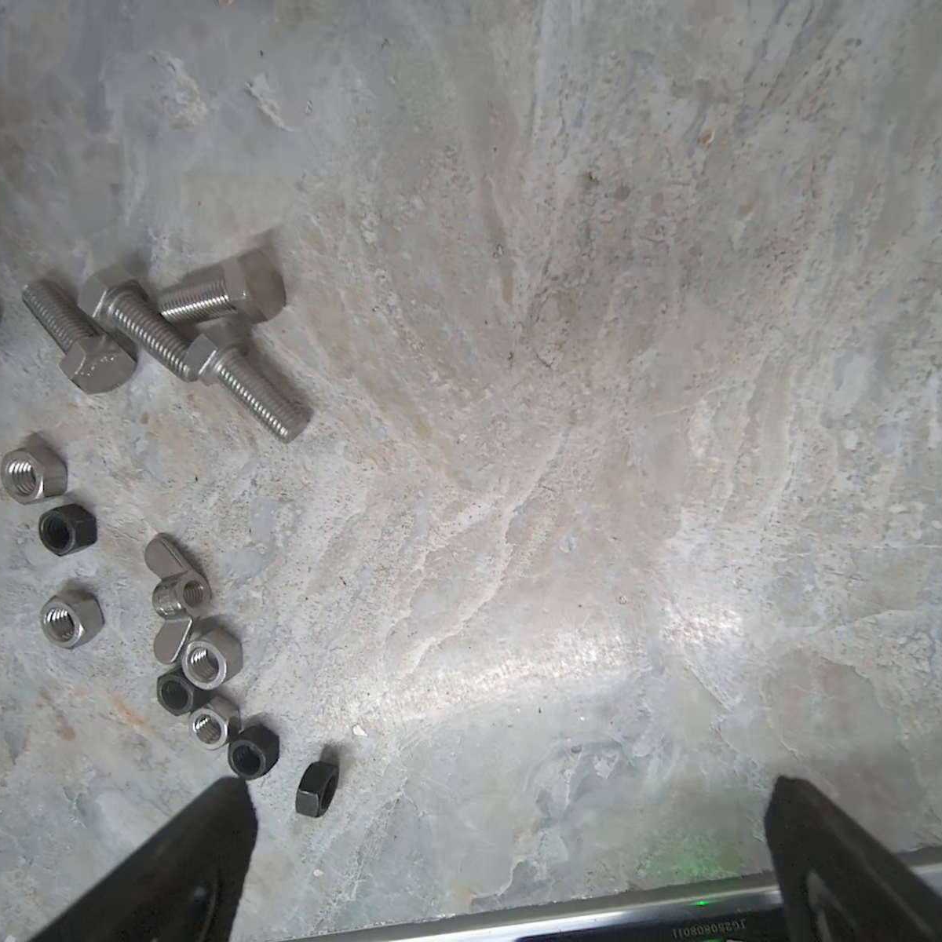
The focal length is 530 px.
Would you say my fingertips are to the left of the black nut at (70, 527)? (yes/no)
No
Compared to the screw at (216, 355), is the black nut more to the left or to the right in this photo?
Left
